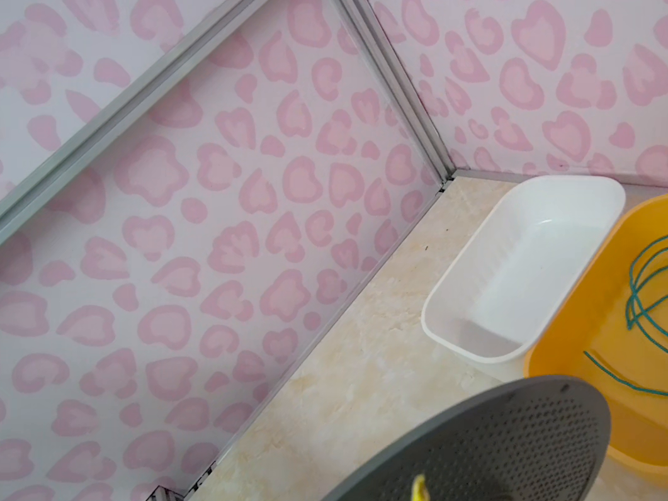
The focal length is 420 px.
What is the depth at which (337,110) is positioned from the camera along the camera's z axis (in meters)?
0.741

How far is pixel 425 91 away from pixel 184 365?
1.910 ft

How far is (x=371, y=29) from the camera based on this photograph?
2.335 feet

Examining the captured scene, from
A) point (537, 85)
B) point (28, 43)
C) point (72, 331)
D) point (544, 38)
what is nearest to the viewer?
point (544, 38)

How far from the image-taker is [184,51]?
2.001ft

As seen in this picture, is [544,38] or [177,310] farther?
[177,310]

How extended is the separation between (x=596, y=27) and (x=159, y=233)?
0.608 meters

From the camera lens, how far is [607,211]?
0.437 metres

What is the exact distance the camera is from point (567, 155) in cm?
56.9

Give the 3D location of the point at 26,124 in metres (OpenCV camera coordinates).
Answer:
(-0.352, -0.134, 0.592)

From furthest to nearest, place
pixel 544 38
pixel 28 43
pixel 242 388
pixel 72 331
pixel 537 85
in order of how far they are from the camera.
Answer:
pixel 242 388 > pixel 72 331 > pixel 28 43 > pixel 537 85 > pixel 544 38

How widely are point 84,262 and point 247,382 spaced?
0.970 feet

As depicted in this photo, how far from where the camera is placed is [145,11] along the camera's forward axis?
0.617 metres

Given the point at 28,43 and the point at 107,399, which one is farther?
the point at 107,399

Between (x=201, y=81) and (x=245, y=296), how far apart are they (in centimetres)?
30.3

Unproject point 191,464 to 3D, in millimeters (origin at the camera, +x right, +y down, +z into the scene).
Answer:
(-235, 345, 744)

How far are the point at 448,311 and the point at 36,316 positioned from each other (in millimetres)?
537

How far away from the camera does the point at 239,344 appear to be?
2.443 ft

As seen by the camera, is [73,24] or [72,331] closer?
[73,24]

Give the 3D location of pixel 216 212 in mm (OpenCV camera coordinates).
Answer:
(-169, -49, 695)

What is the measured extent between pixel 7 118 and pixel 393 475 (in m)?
0.638

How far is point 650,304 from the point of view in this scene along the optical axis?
1.197 ft

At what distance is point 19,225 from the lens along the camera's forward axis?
56.7 centimetres
